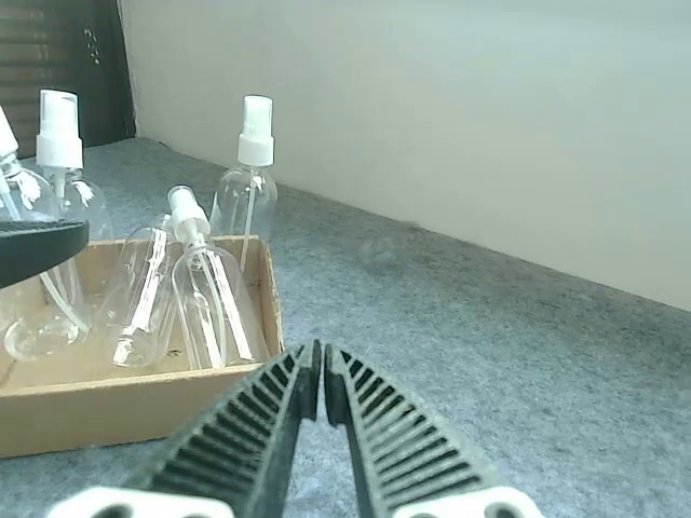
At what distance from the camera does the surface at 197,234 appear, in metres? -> Roughly 0.314 metres.
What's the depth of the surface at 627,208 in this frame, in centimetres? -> About 39.0 centimetres.
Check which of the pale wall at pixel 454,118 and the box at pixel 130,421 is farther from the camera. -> The pale wall, it's more distant.
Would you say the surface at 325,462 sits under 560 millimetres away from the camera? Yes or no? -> Yes
